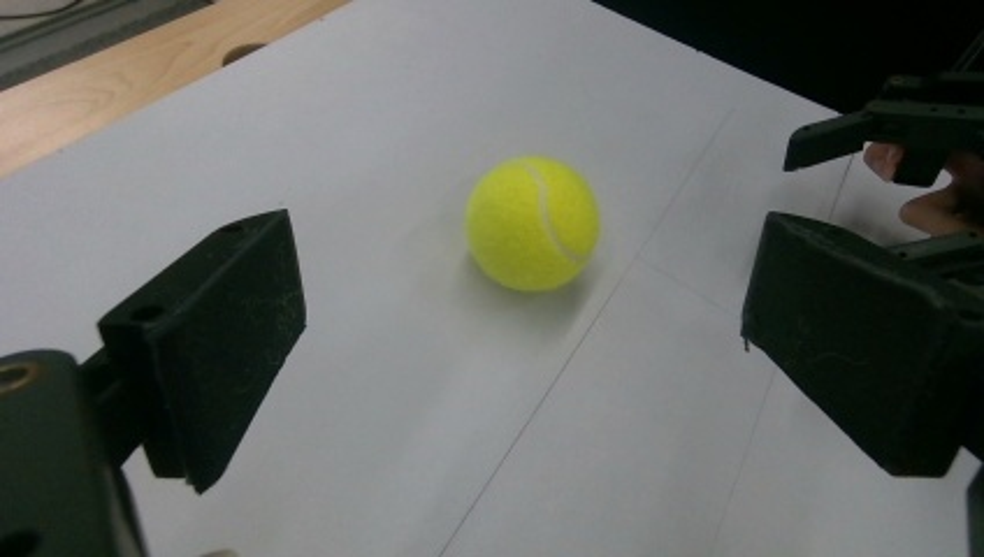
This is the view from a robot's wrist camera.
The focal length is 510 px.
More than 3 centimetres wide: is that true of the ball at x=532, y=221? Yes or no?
yes
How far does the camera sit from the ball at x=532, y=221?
22.4 centimetres
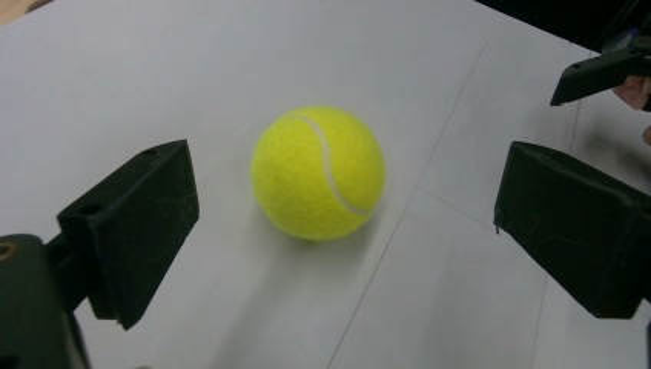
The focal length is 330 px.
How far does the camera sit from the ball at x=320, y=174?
13.9 centimetres
